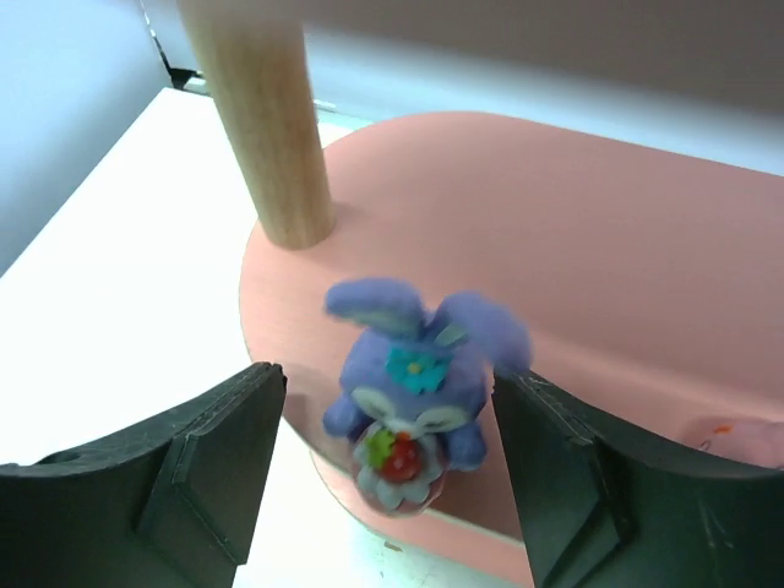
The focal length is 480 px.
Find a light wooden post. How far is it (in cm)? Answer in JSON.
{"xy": [251, 58], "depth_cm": 12.4}
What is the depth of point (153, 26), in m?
0.548
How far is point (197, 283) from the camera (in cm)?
41.3
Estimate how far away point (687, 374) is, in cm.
16.3
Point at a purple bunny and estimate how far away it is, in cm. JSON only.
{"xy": [412, 376], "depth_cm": 11.2}
